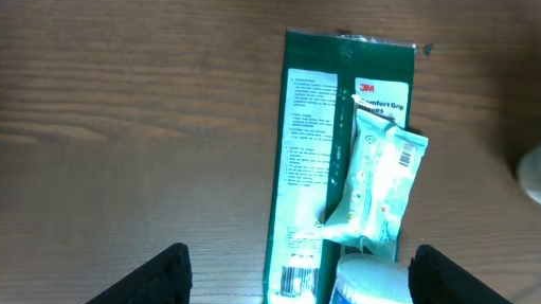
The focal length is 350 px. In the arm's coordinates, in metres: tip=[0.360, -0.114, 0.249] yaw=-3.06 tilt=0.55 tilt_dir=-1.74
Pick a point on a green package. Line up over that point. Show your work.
Green package: at (339, 66)
Where the gripper would land: (256, 194)
Gap right in the image ≈ 0.081 m
Gap up in the image ≈ 0.133 m
Image right, in the arm's axes = (cos(yaw), sin(yaw)) = (cos(-3.06), sin(-3.06)) = (-0.997, -0.082)
Image up, in the arm's axes = (-sin(yaw), cos(yaw)) = (0.082, -0.997)
Move = gap right * image right + gap up * image up = 0.081 * (-0.997, -0.082) + 0.133 * (0.082, -0.997) = (-0.070, -0.139) m
Goal = tip + move = (0.360, -0.114) + (-0.070, -0.139) = (0.290, -0.253) m
Distance to move = sqrt((-0.070)^2 + (-0.139)^2) = 0.156 m
Lined up before the move (within 0.02 m)? 0.156 >= 0.02, so no
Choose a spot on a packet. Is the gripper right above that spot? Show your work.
Packet: at (362, 226)
Where the gripper would land: (256, 194)
Gap right in the image ≈ 0.097 m
Gap up in the image ≈ -0.027 m
Image right, in the arm's axes = (cos(yaw), sin(yaw)) = (cos(-3.06), sin(-3.06)) = (-0.997, -0.082)
Image up, in the arm's axes = (-sin(yaw), cos(yaw)) = (0.082, -0.997)
Move = gap right * image right + gap up * image up = 0.097 * (-0.997, -0.082) + (-0.027) * (0.082, -0.997) = (-0.099, 0.019) m
Goal = tip + move = (0.360, -0.114) + (-0.099, 0.019) = (0.261, -0.095) m
Distance to move = sqrt((-0.099)^2 + 0.019^2) = 0.101 m
Lined up (within 0.02 m)? 0.101 >= 0.02, so no
